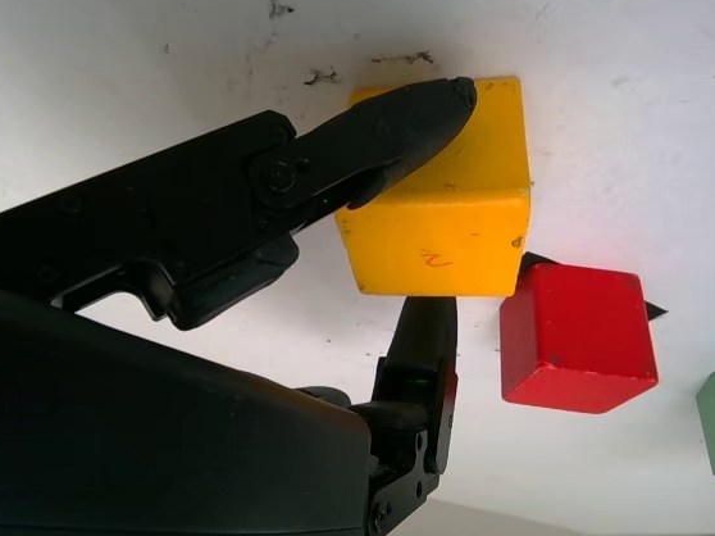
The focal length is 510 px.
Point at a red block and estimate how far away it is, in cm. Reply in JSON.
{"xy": [574, 335], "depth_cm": 19.8}
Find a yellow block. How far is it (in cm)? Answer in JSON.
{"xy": [443, 232], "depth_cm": 13.3}
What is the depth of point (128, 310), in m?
0.321
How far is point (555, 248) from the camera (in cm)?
20.6
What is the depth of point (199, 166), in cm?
8.3
